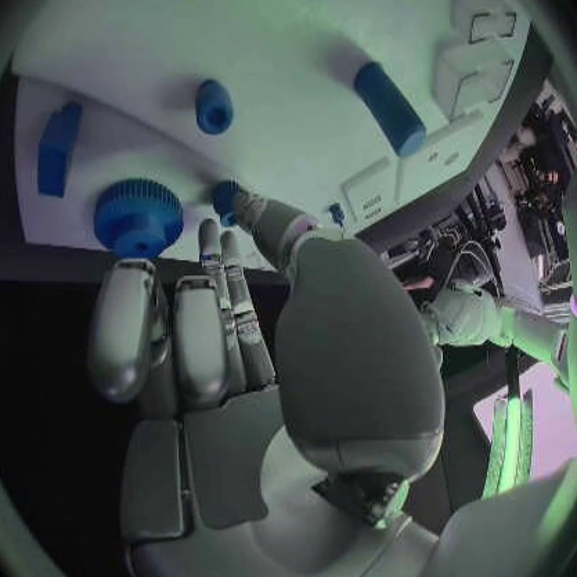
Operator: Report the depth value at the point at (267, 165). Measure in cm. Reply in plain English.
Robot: I'd say 10.7 cm.
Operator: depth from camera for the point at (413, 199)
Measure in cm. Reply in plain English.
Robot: It's about 26.3 cm away.
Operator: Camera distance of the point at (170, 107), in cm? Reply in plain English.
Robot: The point at (170, 107) sits about 4.9 cm away.
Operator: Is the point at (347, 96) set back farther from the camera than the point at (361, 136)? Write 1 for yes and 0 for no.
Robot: 0
